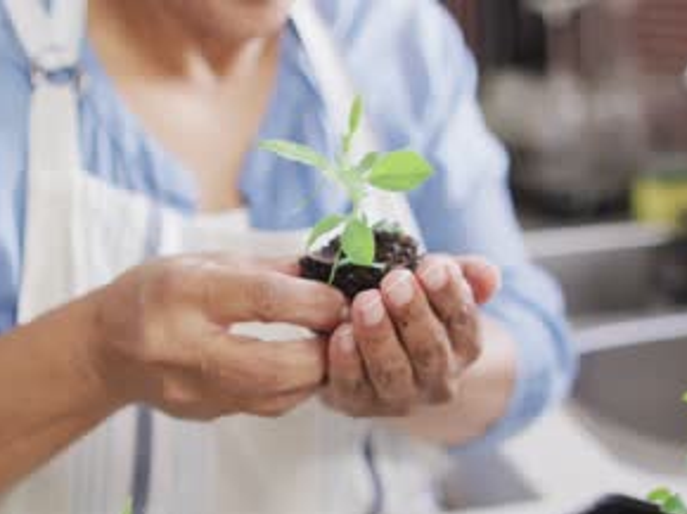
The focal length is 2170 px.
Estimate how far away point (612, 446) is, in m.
1.931
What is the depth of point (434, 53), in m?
1.778
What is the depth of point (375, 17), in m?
1.764
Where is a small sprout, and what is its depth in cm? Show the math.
Position in the image: (356, 188)
Opposite edges: (351, 264), (358, 100)
Size in the image = sqrt((358 - 351)^2 + (264 - 100)^2) = 164 px
Physical size: about 10.0 cm
Depth = focal length * physical size / size in the image = 2170 * 10.0 / 164 = 132.3 cm
